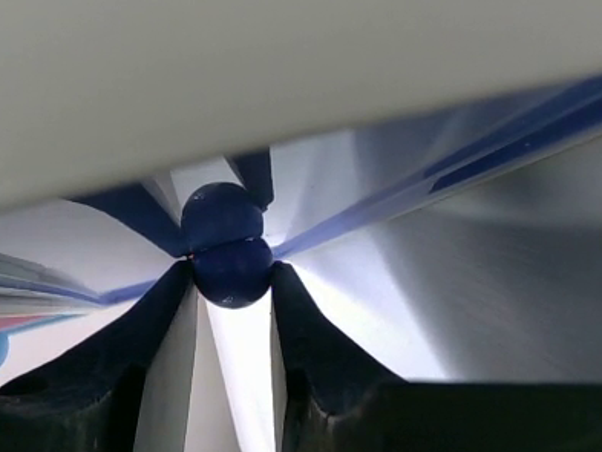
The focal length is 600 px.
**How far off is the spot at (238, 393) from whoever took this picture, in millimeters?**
624 mm

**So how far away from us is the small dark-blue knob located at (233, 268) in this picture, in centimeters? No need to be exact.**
14 cm

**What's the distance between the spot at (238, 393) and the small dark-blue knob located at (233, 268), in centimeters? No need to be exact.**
51 cm

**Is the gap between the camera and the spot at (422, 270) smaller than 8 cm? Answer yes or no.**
no

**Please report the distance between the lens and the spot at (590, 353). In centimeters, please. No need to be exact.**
9 cm

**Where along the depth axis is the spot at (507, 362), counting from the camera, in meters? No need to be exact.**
0.11 m

